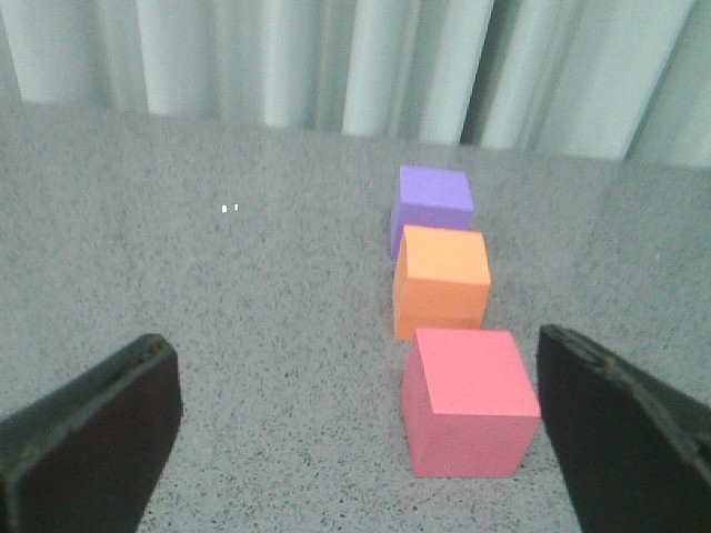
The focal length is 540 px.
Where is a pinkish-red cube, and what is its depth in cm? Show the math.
Location: (470, 402)
Edges: (471, 330), (471, 476)
Size in the image = 476 - 330 = 146 px
Physical size: about 8.3 cm
Distance = focal length * physical size / size in the image = 540 * 8.3 / 146 = 30.7 cm
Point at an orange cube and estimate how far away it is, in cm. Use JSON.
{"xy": [442, 277], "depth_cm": 36.7}
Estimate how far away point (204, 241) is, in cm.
47.2
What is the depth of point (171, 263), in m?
0.444
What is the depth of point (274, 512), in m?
0.294
